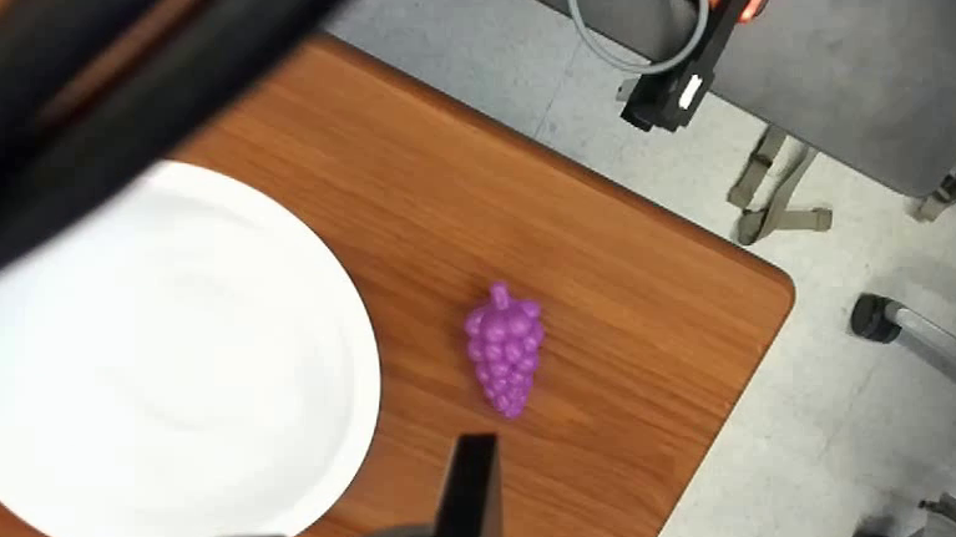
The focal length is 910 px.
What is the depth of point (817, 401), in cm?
148.5
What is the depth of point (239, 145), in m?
0.489
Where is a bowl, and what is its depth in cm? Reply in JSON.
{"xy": [193, 369], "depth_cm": 50.9}
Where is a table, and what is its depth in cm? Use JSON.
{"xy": [656, 343], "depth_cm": 54.2}
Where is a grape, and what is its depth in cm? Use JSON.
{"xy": [505, 349], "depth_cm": 49.9}
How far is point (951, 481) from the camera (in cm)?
154.4
